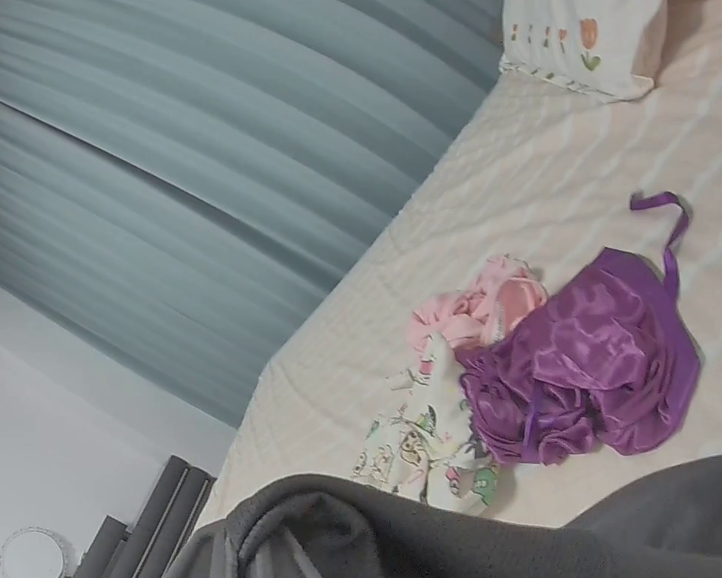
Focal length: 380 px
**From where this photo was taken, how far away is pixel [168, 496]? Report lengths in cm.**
229.4 centimetres.

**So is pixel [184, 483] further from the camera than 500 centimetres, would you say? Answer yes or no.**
No.

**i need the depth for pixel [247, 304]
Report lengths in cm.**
211.0 centimetres.

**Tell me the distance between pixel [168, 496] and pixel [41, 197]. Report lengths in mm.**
2263 millimetres.

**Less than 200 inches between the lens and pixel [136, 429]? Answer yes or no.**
Yes.

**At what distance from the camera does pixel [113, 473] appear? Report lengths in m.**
2.326 metres.

